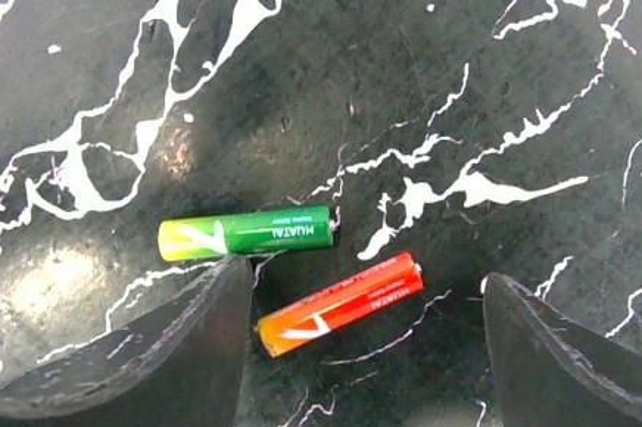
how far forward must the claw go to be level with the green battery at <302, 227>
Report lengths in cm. ~1.0 centimetres
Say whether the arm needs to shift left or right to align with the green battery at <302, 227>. left
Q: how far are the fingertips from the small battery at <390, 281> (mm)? ~5 millimetres
